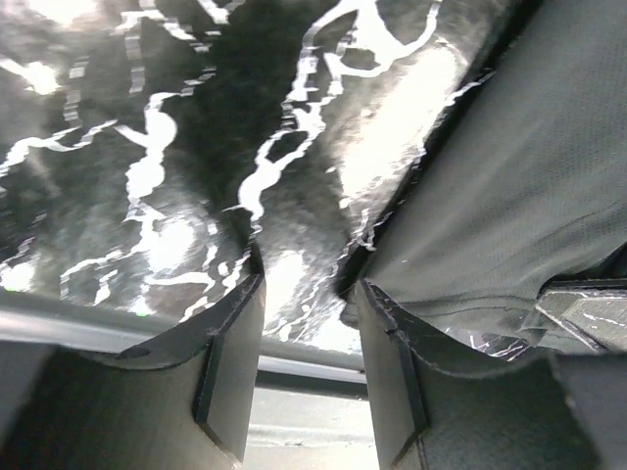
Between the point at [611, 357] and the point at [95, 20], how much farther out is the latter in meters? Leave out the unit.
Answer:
0.052
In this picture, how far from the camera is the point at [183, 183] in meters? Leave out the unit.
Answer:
0.118
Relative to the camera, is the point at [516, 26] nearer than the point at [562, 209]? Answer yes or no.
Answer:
yes
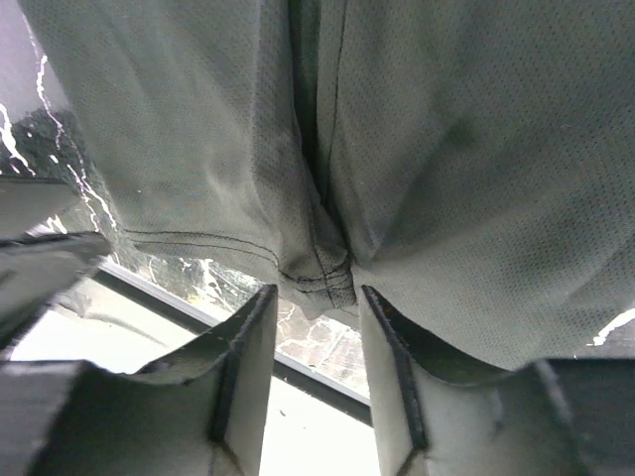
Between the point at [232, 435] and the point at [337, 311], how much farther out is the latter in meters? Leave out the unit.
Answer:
0.123
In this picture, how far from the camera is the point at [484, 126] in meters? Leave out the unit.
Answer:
0.108
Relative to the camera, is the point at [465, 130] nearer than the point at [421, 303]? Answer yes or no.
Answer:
yes
